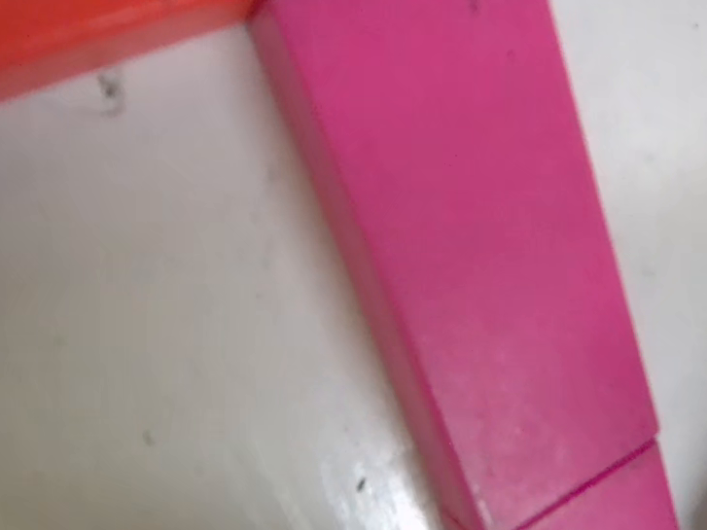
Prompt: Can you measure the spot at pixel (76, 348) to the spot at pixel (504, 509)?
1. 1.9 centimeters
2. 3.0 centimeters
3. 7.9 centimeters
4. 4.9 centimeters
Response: 4.

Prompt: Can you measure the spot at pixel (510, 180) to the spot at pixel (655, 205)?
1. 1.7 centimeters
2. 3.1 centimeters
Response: 2.

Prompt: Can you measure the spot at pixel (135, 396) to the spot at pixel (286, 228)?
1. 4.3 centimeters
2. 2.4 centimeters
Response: 2.

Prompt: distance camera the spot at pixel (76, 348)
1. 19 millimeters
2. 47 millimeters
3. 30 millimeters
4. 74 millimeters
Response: 4.

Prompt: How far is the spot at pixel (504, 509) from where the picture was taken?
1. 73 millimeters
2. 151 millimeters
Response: 1.

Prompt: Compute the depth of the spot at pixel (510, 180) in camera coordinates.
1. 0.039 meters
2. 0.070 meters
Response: 2.

